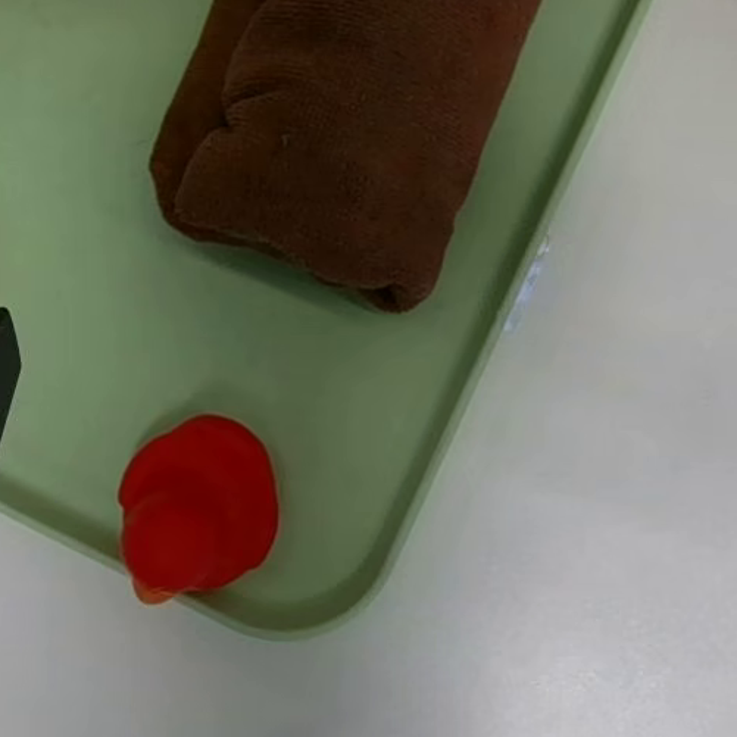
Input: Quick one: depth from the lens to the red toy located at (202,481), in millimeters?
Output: 264
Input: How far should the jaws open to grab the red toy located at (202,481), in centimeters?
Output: 4.3
